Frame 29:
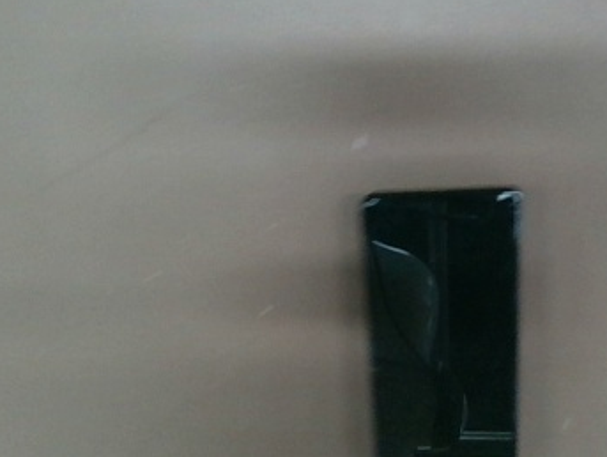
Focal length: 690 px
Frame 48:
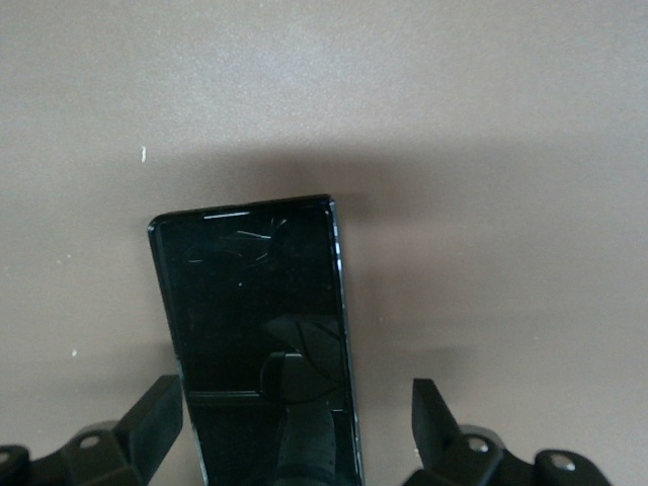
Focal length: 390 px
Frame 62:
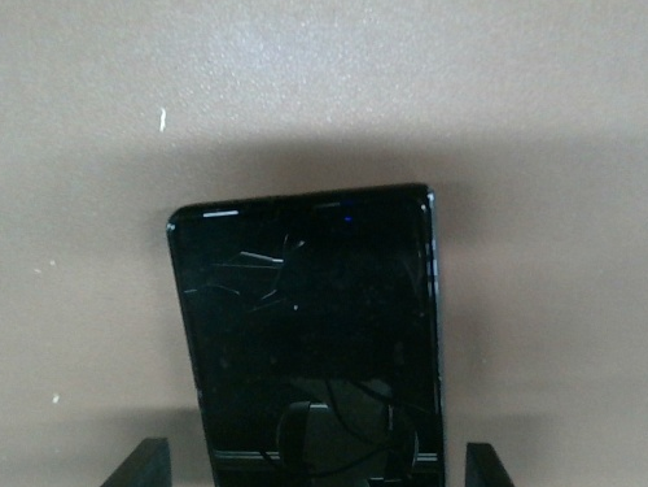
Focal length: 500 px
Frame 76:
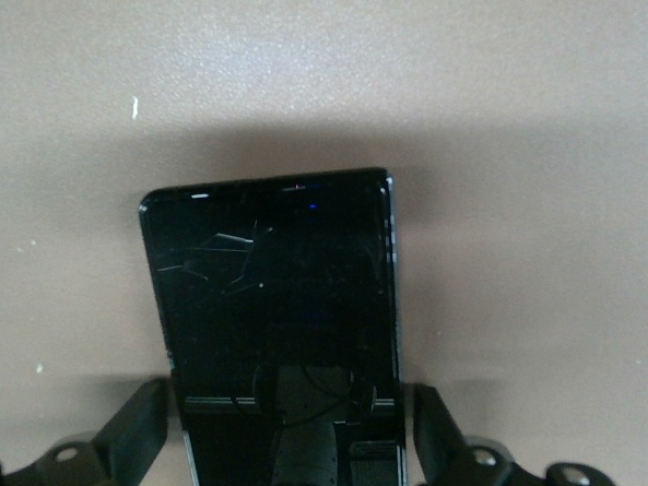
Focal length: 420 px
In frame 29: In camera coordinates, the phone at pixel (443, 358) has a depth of 0.314 metres.
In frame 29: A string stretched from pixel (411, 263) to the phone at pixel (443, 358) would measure 0.050 metres.
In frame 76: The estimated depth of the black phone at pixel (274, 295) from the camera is 0.120 metres.
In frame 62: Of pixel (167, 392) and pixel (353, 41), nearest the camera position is pixel (353, 41).
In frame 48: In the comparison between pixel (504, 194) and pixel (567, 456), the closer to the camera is pixel (567, 456).
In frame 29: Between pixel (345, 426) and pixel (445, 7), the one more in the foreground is pixel (445, 7).
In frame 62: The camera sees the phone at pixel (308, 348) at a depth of 0.136 metres.
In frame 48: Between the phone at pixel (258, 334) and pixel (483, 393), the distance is 0.105 metres.
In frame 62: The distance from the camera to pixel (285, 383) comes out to 0.138 metres.
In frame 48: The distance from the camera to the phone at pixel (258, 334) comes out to 0.153 metres.
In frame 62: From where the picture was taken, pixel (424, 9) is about 0.128 metres away.
